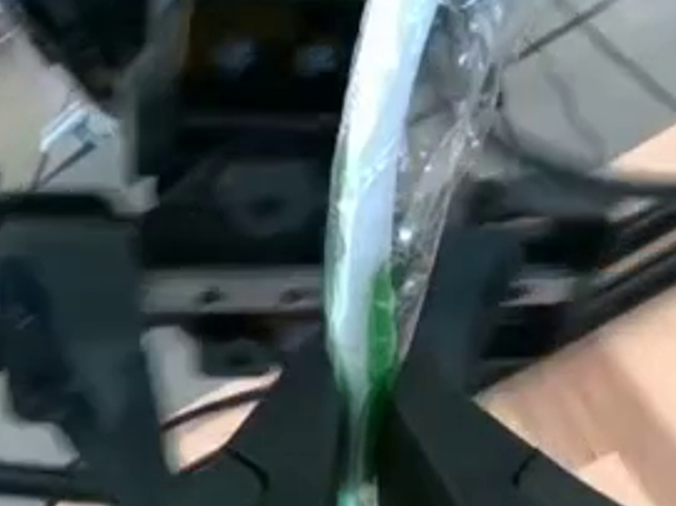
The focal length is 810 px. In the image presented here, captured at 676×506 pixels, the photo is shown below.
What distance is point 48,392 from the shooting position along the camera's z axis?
0.577 ft

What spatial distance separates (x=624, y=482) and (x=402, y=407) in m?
0.47

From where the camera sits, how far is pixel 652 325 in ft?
1.94

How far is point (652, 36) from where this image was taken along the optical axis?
2.59 metres

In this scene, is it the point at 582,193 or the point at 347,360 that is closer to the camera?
the point at 347,360

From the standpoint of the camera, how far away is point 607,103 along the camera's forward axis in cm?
242.9

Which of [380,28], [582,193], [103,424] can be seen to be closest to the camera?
[380,28]

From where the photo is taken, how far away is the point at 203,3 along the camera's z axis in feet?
0.52

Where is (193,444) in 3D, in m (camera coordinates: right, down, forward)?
(-0.135, 0.177, 0.739)

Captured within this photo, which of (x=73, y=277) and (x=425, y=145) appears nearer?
(x=425, y=145)

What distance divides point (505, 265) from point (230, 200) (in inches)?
2.59

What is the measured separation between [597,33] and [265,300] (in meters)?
2.85

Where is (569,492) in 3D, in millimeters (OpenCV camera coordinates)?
(19, 20, 68)

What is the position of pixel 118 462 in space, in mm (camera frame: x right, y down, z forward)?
(-41, 39, 149)

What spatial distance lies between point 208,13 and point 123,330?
0.07m

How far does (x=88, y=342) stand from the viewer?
6.20 inches

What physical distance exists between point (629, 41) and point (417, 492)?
111.29 inches

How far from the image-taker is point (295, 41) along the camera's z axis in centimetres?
17.1

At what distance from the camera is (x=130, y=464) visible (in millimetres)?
149

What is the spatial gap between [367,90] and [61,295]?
95 millimetres

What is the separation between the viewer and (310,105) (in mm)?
186

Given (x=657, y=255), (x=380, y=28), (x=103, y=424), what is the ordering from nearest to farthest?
(x=380, y=28), (x=103, y=424), (x=657, y=255)

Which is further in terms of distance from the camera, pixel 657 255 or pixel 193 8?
pixel 657 255
